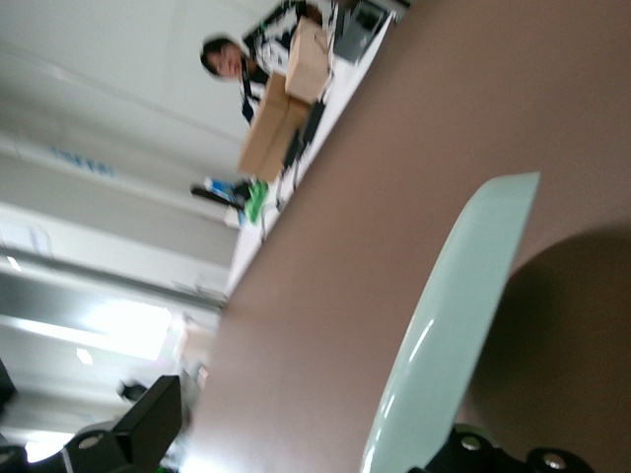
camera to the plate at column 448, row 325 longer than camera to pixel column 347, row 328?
No.

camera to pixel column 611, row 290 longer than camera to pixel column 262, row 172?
No.

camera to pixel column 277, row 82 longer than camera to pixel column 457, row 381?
Yes.

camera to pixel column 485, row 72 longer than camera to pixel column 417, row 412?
Yes.

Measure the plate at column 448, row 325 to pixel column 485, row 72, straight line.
307mm.

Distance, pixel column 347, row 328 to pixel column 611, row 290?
291mm.

